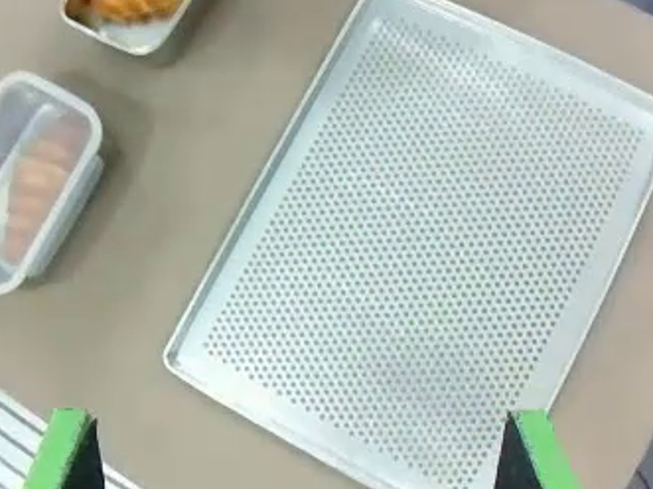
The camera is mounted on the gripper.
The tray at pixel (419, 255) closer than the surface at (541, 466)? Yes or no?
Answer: No
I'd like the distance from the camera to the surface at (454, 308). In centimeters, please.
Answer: Around 58.8 cm
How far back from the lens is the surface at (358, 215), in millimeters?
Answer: Around 612 mm
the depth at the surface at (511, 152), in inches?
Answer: Around 23.6 in
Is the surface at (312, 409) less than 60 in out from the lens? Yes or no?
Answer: Yes
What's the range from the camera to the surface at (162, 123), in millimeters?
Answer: Around 653 mm
